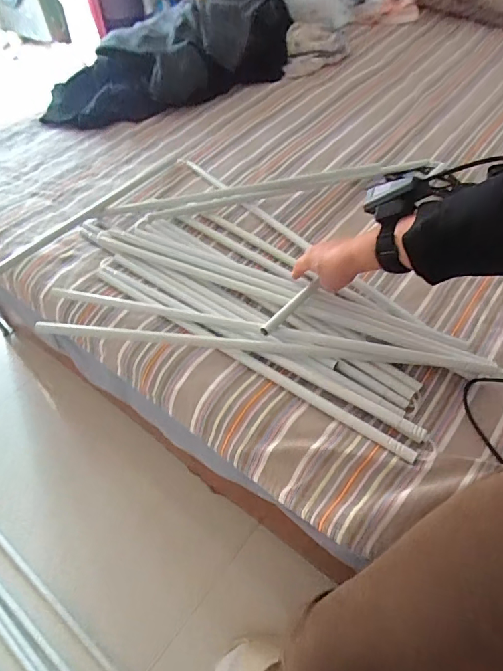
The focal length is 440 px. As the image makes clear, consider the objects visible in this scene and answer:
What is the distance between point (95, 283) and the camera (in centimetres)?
75.0

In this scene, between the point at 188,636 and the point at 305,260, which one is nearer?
the point at 305,260

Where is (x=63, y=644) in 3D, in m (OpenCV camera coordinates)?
(-0.380, 0.626, 0.850)

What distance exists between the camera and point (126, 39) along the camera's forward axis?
3.756 ft

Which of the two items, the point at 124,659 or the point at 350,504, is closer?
the point at 350,504

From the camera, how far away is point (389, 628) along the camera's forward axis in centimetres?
37.4

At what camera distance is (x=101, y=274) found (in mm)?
759

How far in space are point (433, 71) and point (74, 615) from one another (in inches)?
61.65

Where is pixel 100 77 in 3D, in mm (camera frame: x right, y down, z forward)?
(-390, -665, 1170)

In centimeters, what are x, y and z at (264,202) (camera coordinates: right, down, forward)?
(2.5, -25.3, 85.2)

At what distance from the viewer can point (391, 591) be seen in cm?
38.6

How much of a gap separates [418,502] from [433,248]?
10.90 inches

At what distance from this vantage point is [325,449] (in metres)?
0.523

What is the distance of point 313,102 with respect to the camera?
1.101 m

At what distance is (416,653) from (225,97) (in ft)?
4.014

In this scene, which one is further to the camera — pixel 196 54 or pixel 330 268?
pixel 196 54

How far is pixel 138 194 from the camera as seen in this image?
3.037 ft

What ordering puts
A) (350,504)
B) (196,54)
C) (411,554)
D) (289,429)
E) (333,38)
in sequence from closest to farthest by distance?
(411,554), (350,504), (289,429), (196,54), (333,38)

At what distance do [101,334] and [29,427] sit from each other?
0.722 meters

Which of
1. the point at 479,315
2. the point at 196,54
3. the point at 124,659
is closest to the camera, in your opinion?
the point at 479,315

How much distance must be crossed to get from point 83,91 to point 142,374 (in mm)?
929

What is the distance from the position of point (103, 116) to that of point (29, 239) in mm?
466

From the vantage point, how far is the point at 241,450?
0.565 m
